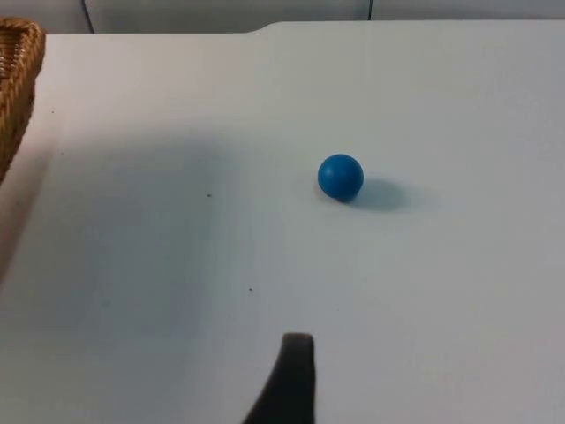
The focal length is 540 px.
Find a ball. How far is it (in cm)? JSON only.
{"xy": [342, 177], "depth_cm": 50.0}
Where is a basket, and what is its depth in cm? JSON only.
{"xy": [17, 88], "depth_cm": 44.1}
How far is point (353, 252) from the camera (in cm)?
48.7
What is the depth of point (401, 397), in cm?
39.7
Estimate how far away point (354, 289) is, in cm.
46.0
